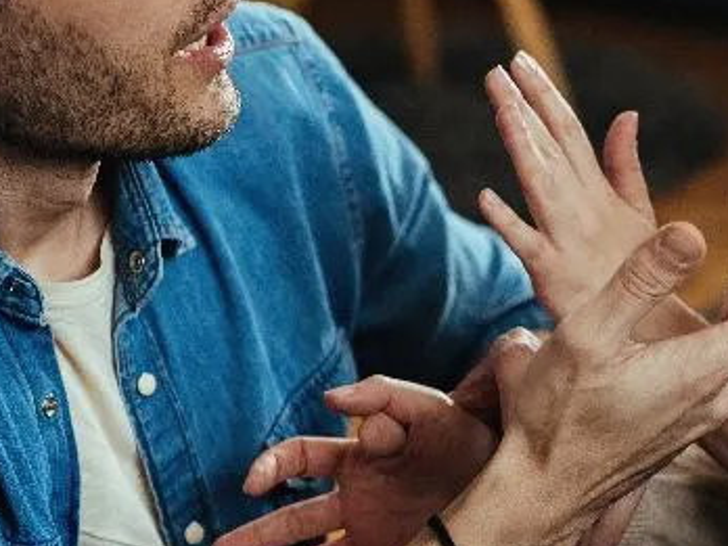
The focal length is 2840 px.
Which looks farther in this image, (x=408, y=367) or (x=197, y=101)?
(x=408, y=367)

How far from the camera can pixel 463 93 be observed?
13.6ft

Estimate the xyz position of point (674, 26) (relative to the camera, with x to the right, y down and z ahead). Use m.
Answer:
(0.51, -0.40, 4.62)

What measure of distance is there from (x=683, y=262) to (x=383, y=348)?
0.47 metres

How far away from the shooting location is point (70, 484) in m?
1.49

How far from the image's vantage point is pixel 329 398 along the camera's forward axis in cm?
153

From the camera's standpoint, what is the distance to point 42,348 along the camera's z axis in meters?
1.47

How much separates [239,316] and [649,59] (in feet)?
9.35

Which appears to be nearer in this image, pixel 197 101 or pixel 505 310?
pixel 197 101

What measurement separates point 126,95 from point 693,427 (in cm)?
33

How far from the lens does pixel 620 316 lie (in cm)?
131

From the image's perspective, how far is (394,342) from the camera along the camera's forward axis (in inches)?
67.8

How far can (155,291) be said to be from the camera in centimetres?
154

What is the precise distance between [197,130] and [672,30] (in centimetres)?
321

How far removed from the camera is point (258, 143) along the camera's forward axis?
1.62 m

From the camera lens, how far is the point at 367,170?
166cm

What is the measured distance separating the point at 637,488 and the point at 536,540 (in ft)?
0.24

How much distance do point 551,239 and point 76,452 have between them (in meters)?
0.27

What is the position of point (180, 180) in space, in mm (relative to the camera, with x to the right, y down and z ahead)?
(-100, -51, 1570)

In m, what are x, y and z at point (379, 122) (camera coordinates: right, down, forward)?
(0.01, -0.09, 1.68)
